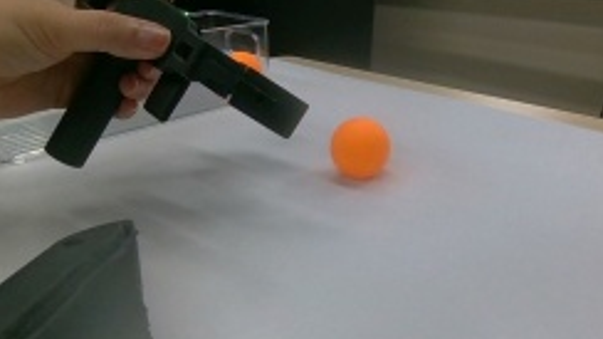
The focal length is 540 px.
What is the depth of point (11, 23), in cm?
25.5
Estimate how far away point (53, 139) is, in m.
0.310
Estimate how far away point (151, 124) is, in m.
0.457
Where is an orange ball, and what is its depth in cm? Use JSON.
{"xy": [359, 149], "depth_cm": 34.0}
